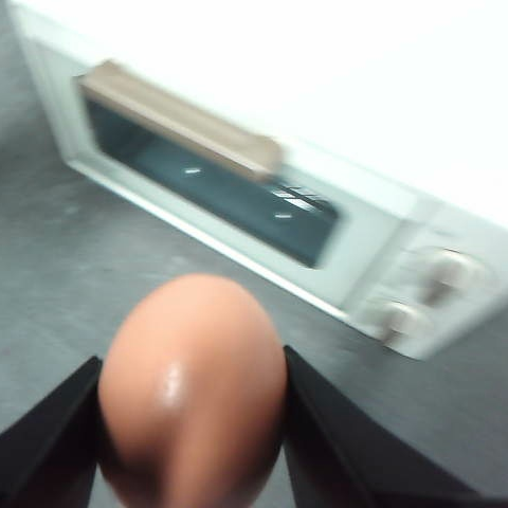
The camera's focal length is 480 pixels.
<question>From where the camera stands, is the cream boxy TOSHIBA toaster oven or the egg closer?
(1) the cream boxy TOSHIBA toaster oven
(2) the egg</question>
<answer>2</answer>
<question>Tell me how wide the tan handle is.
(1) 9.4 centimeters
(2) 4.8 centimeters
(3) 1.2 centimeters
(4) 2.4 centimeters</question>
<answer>4</answer>
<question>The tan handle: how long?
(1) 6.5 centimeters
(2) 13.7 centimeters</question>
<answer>2</answer>
